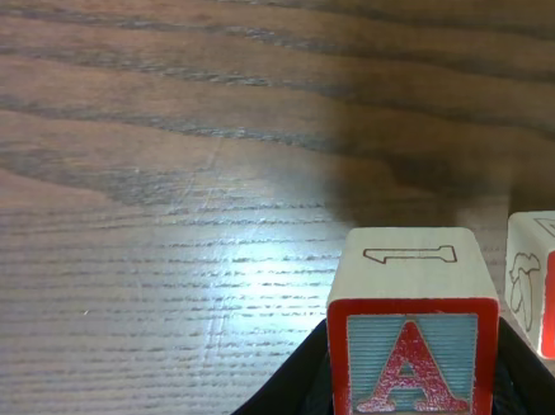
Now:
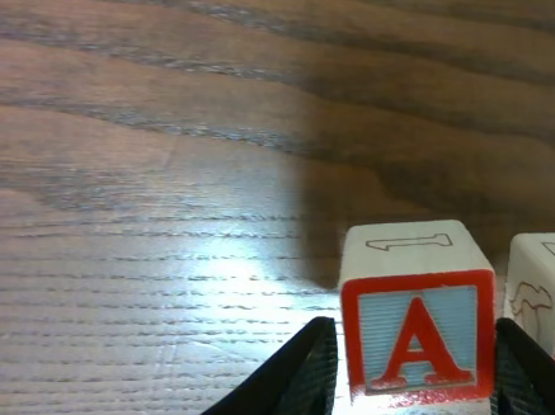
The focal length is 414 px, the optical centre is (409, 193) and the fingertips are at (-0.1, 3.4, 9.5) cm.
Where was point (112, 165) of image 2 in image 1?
[168, 166]
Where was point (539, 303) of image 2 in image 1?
[530, 268]
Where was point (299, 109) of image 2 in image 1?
[320, 112]
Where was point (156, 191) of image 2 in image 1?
[204, 186]
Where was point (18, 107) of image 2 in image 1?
[93, 121]
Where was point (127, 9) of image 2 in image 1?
[179, 36]
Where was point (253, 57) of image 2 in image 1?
[281, 70]
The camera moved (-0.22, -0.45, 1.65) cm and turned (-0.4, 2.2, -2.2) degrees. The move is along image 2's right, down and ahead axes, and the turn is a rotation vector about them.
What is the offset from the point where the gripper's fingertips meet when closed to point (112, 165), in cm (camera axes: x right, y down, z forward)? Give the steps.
Match in image 1: (168, 166)
Lens distortion: small
Corrected for the turn = (168, 166) rotated by (0.4, -2.2, 2.2) degrees = (147, 153)
Shift in x = 147 - 112 = 35 px
Pixels from centre = 147 - 409 = -262 px
Depth = (focal length × move right - pixels from centre × move ahead) / shift = (414 × (-0.22) - (-262) × 1.65) / 35 = (-91.08 - (-432.3)) / 35 = 341.22 / 35 = 9.7 cm
Right of the camera = (x - centre x) × depth / focal length = (112 - 409) × 9.7 / 414 = -7.0 cm
Down from the camera = (y - centre y) × depth / focal length = (165 - 193) × 9.7 / 414 = -0.7 cm
Offset = (right, down, depth) - fingertips = (-7.0, -0.7, 9.7) - (-0.1, 3.4, 9.5) = (-6.9, -4.1, 0.2) cm
Between the fingers? no
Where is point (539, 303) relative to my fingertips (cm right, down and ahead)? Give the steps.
Match in image 1: (530, 268)
Lens distortion: small
Corrected for the turn = (530, 268) rotated by (0.4, -2.2, 2.2) degrees = (510, 268)
Shift in y = 268 - 303 = -35 px
Pixels from centre = 268 - 193 = 75 px
Depth = (focal length × move down - pixels from centre × move ahead) / shift = (414 × (-0.45) - 75 × 1.65) / (-35) = (-186.3 - 123.75) / (-35) = -310.05 / (-35) = 8.9 cm
Right of the camera = (x - centre x) × depth / focal length = (539 - 409) × 8.9 / 414 = 2.8 cm
Down from the camera = (y - centre y) × depth / focal length = (303 - 193) × 8.9 / 414 = 2.4 cm
Offset = (right, down, depth) - fingertips = (2.8, 2.4, 8.9) - (-0.1, 3.4, 9.5) = (2.9, -1.0, -0.6) cm
Between the fingers? maybe
